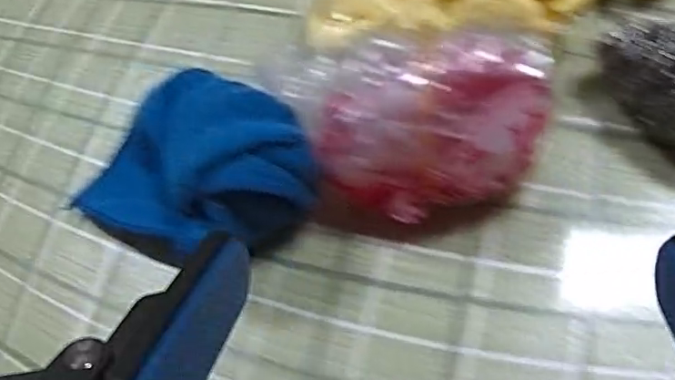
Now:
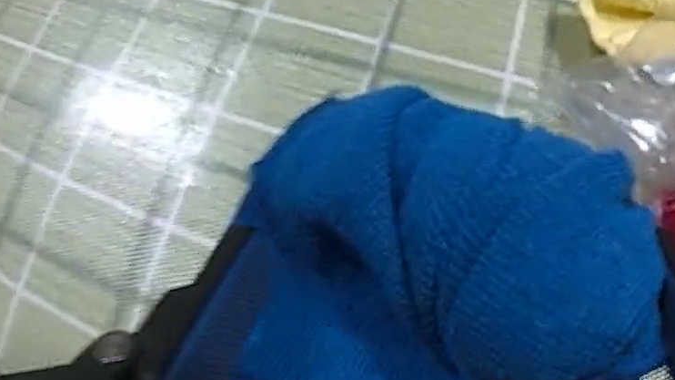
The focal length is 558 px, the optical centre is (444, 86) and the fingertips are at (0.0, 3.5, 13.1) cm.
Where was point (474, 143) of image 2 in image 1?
[203, 92]
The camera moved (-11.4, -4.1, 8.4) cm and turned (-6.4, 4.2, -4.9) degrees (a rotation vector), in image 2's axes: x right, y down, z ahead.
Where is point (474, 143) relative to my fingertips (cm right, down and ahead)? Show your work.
Match in image 1: (203, 92)
Lens distortion: too large to triangulate
Estimated depth ≈ 10.2 cm
Right of the camera = (x - centre x) × depth / focal length = (474 - 444) × 10.2 / 558 = 0.5 cm
Down from the camera = (y - centre y) × depth / focal length = (143 - 86) × 10.2 / 558 = 1.0 cm
Offset = (right, down, depth) - fingertips = (0.5, 1.0, 10.2) - (0.0, 3.5, 13.1) = (0.5, -2.5, -2.9) cm
Between the fingers? no
